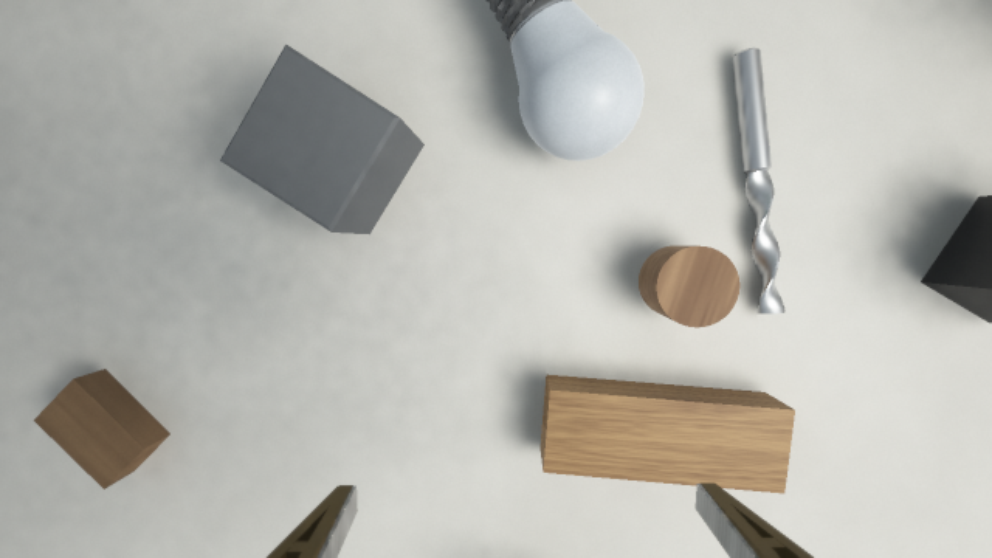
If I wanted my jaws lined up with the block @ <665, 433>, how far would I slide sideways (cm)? right 5.7 cm
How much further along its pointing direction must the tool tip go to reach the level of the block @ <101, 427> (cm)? 7.5 cm
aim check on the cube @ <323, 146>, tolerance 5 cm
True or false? false
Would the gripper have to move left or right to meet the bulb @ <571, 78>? right
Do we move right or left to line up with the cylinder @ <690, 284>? right
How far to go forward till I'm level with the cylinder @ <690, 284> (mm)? 56 mm
